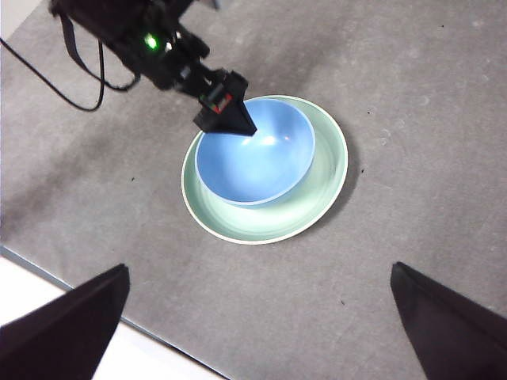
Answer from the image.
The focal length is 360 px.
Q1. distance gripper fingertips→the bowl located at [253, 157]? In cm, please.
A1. 33.4 cm.

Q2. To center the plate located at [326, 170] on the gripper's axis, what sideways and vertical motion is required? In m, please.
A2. Go 0.078 m right and 0.059 m down.

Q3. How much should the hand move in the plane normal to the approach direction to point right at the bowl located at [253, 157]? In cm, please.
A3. It's 0.8 cm left and 5.4 cm down in the gripper's frame.

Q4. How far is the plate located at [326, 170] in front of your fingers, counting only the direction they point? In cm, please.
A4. Something like 29.3 cm.

